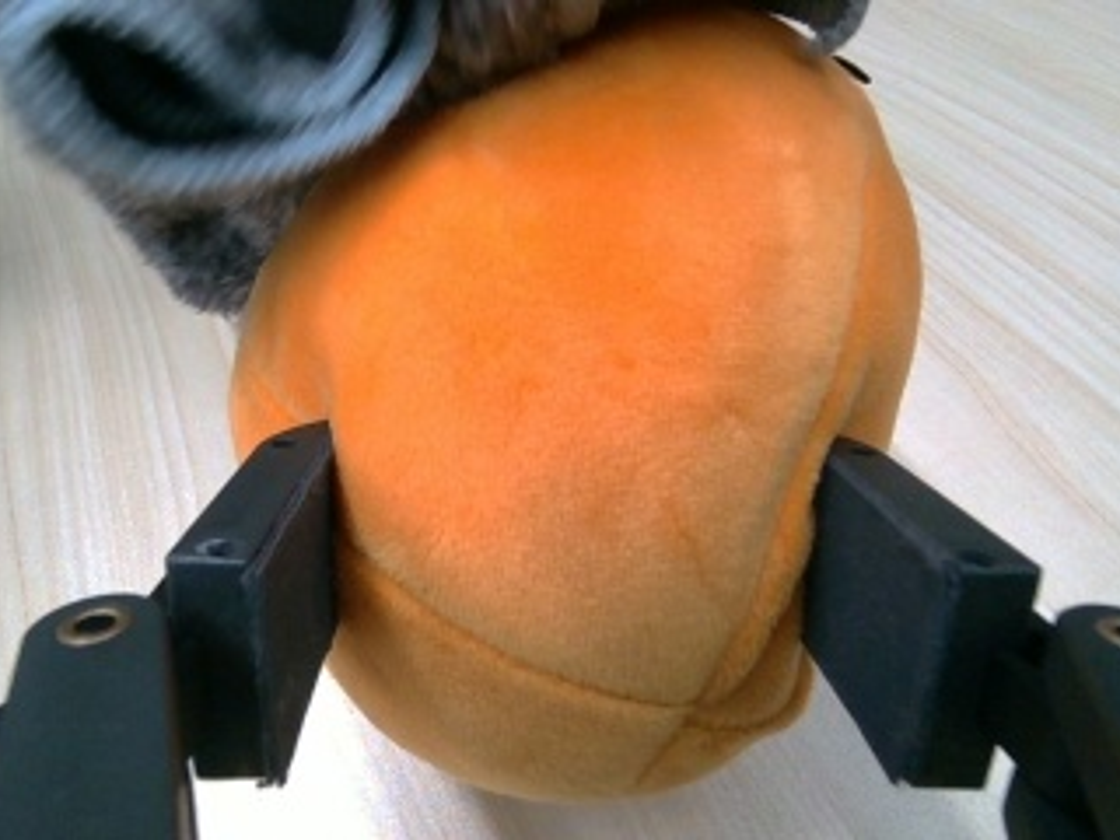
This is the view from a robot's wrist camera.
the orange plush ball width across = 7.0 cm
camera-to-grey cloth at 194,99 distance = 9.2 cm
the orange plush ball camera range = 7.5 cm
